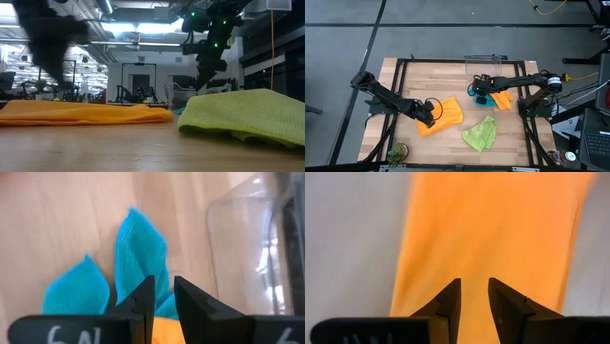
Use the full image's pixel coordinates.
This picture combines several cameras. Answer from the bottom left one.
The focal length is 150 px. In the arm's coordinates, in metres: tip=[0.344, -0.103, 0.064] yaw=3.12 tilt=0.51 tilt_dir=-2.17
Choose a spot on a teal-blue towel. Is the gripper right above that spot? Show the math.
Teal-blue towel: pixel (138, 255)
Where the gripper would land: (143, 277)
Offset right in the image: about -0.009 m
Offset up in the image: about 0.024 m
Image right, in the arm's axes = (cos(yaw), sin(yaw)) = (cos(3.12), sin(3.12)) = (-1.000, 0.022)
Image up, in the arm's axes = (-sin(yaw), cos(yaw)) = (-0.022, -1.000)
Move = offset right * image right + offset up * image up = -0.009 * (-1.000, 0.022) + 0.024 * (-0.022, -1.000) = (0.008, -0.024) m
Target = tip + move = (0.344, -0.103) + (0.008, -0.024) = (0.352, -0.127) m
Length of the move = sqrt(0.008^2 + (-0.024)^2) = 0.025 m
Lined up (within 0.02 m)? 0.025 >= 0.02, so no
